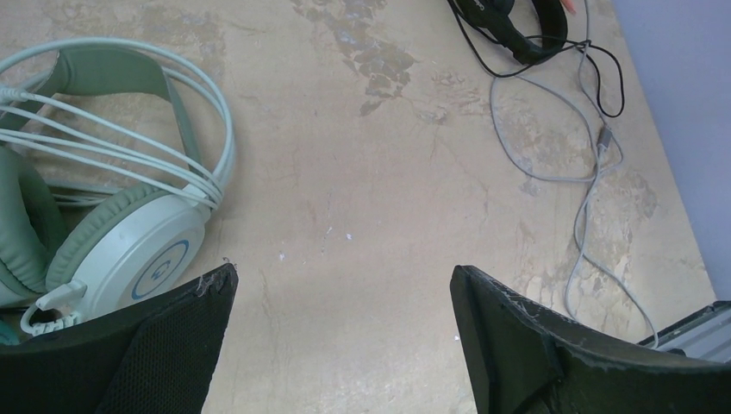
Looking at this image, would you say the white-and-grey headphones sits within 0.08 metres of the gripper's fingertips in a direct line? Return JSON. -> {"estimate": false}
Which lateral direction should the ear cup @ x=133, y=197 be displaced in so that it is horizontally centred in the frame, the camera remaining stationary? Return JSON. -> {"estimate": "right"}
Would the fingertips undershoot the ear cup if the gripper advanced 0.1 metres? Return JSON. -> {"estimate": false}
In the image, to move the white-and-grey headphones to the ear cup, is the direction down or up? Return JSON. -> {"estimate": "up"}
